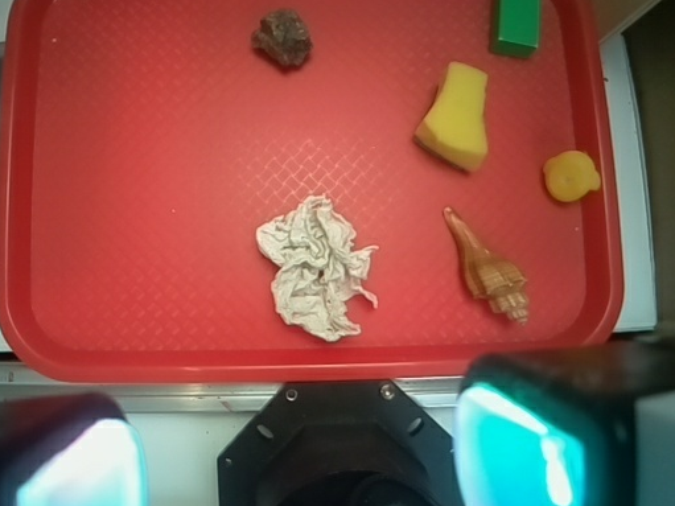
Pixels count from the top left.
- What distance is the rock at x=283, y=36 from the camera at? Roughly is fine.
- Around 29 cm
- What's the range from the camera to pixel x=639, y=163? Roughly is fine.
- Around 33 cm
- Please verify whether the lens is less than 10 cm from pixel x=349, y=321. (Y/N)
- N
